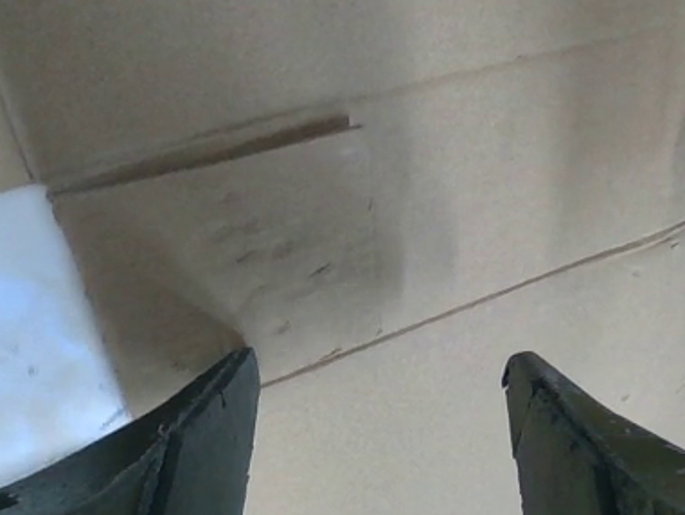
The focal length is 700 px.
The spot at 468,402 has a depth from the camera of 200 mm.
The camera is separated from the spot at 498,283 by 181 mm.
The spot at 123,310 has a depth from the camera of 137 mm.
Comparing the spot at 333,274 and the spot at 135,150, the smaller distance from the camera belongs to the spot at 135,150.
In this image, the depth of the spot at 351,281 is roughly 159 mm.
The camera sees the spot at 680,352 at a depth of 239 mm.
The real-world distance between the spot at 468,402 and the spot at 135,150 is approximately 121 mm.
